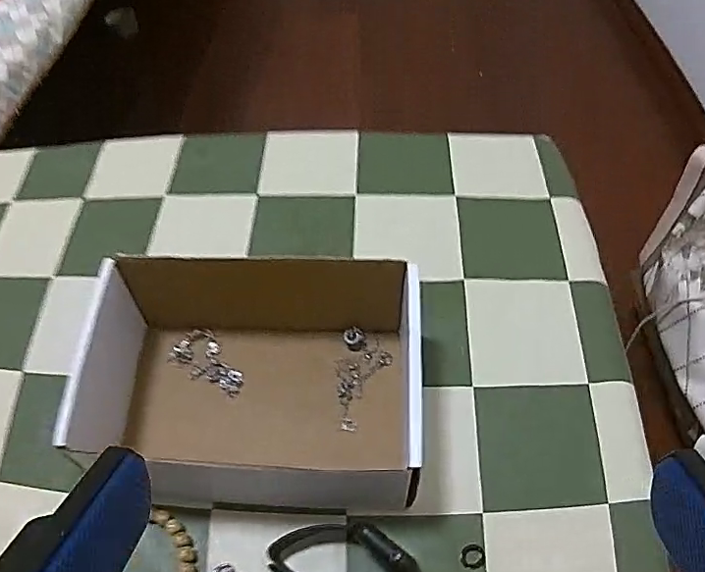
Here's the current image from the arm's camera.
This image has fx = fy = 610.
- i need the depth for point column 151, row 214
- Somewhere near 45.8 cm.
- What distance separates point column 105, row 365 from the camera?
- The depth is 32.9 cm.
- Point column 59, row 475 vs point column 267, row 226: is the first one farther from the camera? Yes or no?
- No.
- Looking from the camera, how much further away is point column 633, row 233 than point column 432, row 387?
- Point column 633, row 233 is farther by 67.0 cm.
